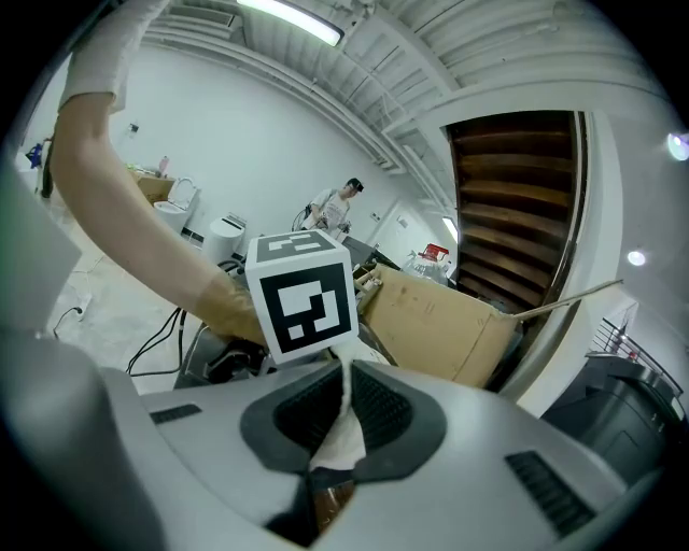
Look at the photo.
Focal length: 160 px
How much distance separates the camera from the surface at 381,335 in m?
0.56
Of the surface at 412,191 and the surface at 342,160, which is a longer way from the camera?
surface at 412,191
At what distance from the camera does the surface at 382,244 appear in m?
3.18
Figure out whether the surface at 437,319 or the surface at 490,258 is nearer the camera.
surface at 437,319
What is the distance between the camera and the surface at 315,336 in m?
0.10
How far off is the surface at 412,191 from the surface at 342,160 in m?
1.54
